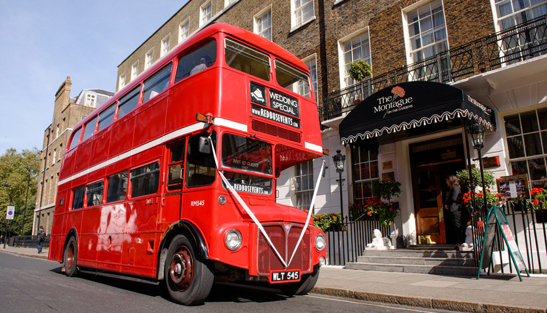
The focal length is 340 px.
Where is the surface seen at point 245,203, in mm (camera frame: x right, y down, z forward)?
(-415, 709, 5168)

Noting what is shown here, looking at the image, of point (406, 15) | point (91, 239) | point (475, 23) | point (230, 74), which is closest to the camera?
point (230, 74)

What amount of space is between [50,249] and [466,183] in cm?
1204

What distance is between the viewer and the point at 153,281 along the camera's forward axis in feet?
18.3

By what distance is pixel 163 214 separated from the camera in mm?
5750

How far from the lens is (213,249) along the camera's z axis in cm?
450

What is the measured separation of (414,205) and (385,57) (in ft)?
16.3

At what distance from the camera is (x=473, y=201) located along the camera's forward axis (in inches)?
285

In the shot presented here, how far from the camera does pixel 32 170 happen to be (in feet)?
174

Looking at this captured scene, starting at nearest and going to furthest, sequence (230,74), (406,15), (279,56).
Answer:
(230,74), (279,56), (406,15)

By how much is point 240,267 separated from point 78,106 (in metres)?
35.4

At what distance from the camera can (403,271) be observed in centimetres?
817

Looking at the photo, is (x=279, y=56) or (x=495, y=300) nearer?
(x=495, y=300)

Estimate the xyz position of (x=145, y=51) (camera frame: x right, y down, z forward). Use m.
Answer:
(-9.28, -7.58, 25.02)

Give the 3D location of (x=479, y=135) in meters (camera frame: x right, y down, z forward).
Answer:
(4.28, -0.43, 7.16)

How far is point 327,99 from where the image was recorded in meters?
12.2

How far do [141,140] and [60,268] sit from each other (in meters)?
7.54

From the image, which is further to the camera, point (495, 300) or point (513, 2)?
point (513, 2)

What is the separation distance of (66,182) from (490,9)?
505 inches

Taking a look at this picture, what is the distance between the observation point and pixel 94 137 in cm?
896

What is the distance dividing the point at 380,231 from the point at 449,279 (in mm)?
3337

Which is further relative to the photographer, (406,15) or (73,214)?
(406,15)

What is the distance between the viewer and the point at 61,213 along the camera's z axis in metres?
10.1
